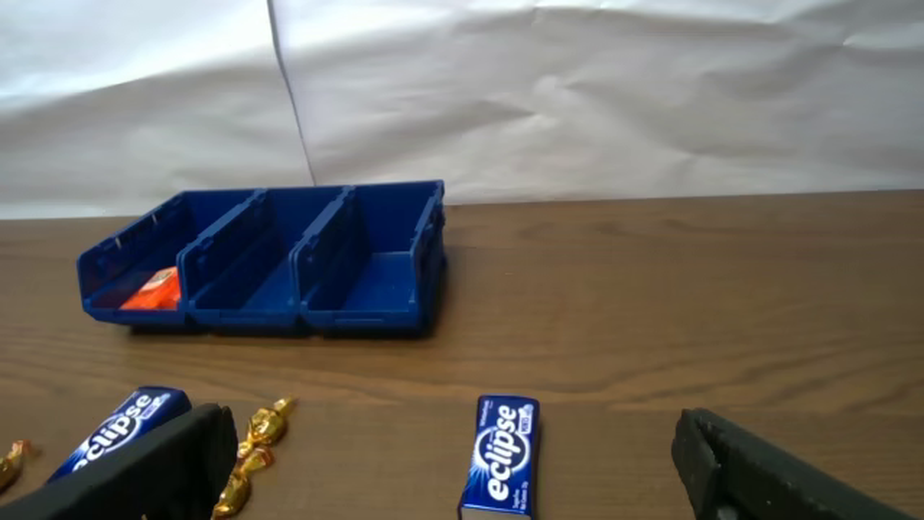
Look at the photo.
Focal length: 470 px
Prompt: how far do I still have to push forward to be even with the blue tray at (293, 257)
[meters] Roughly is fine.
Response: 0.25m

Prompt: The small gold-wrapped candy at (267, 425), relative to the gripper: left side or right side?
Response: left

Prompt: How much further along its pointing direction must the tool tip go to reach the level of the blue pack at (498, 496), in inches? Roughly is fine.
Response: 3in

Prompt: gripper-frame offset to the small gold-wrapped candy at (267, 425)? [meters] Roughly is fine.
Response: 0.13m to the left, 0.17m down and 0.15m forward

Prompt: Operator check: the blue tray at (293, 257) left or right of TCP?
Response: left

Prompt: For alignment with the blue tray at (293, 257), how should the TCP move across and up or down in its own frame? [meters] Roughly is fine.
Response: 0.13m to the left and 0.10m down

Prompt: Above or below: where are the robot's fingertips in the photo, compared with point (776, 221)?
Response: below

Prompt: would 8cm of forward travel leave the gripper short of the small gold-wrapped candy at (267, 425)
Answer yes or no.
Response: yes

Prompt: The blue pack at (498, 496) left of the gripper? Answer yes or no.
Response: no

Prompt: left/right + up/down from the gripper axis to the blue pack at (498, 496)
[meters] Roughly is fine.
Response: 0.02m to the right and 0.14m down

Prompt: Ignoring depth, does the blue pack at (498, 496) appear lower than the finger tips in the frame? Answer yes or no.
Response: yes

